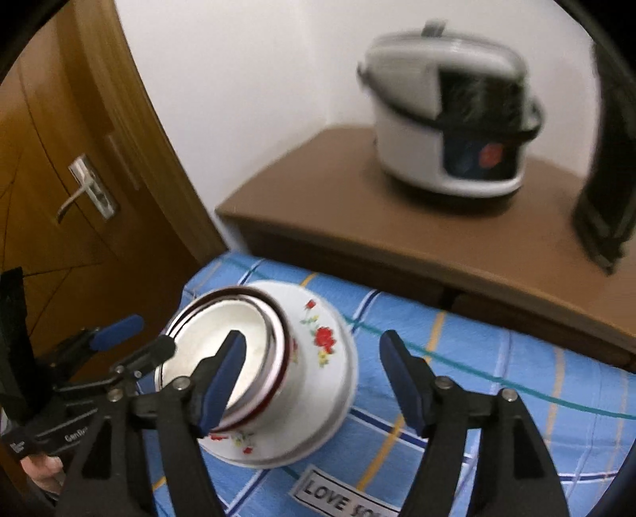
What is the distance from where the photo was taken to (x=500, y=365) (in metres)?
0.17

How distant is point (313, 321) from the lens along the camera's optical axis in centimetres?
21.7

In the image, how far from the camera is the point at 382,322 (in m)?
0.23

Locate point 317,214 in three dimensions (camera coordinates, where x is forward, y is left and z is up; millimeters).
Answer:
(305, -9, 73)

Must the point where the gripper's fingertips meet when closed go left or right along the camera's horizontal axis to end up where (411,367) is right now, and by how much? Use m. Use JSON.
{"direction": "right", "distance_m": 0.037}

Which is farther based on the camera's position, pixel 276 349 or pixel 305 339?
pixel 305 339

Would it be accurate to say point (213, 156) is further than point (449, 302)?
Yes

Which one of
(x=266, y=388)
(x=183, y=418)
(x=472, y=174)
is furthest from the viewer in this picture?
(x=472, y=174)

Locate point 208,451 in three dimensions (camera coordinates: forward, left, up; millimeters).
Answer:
(162, 93, -164)

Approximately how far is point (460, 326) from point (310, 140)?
1.674ft

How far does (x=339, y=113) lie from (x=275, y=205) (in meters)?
0.38

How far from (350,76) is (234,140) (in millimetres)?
330

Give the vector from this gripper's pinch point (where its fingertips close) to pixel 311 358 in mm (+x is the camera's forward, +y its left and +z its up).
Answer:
(72, 0, -39)

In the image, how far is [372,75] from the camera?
19.3 cm

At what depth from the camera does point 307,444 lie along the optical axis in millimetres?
153

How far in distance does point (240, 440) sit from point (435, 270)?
23.5 centimetres

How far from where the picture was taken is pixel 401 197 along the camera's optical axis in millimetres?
294

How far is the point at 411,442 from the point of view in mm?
150

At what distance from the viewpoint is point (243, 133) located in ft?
1.24

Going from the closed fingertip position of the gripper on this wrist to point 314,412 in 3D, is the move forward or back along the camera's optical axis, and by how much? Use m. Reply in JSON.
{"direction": "forward", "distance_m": 0.031}

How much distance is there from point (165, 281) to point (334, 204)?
47.4cm

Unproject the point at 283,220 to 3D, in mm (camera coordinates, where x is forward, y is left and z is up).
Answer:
(311, 35, 66)

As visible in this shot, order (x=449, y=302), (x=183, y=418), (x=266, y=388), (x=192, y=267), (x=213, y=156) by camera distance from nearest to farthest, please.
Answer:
1. (x=183, y=418)
2. (x=266, y=388)
3. (x=449, y=302)
4. (x=213, y=156)
5. (x=192, y=267)

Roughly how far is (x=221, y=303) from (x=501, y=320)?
0.29 metres

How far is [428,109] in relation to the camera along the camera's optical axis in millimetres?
168

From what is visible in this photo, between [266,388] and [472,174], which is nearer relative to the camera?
[266,388]

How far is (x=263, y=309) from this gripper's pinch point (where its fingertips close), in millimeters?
55
